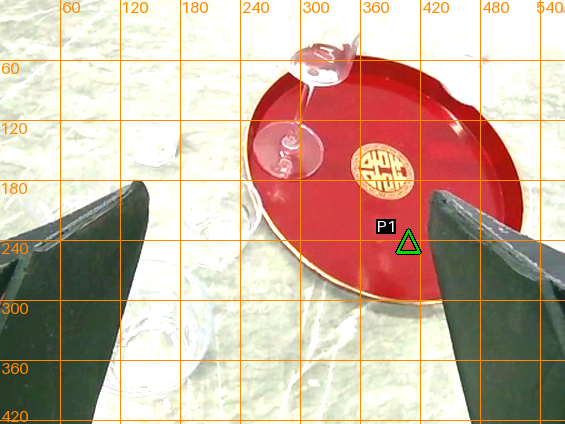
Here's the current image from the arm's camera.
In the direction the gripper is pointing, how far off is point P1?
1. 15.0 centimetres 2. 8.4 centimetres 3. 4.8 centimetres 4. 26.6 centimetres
1
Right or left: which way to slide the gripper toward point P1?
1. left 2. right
2
